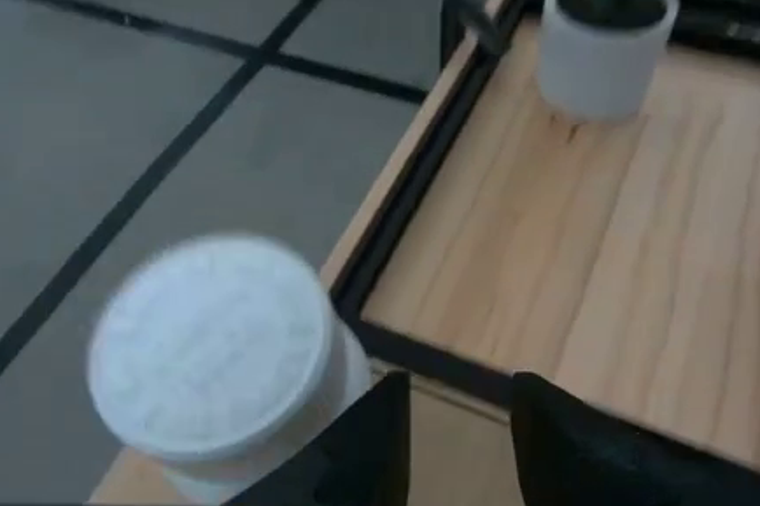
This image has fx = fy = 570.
<question>How much is the width of the smooth white round cap at column 214, row 335, in millimetres? Answer in JSON.</question>
<answer>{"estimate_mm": 42}</answer>
<question>From this vantage point, how far off is the smooth white round cap at column 214, row 335, in millimetres? Answer in JSON.</question>
<answer>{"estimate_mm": 97}</answer>
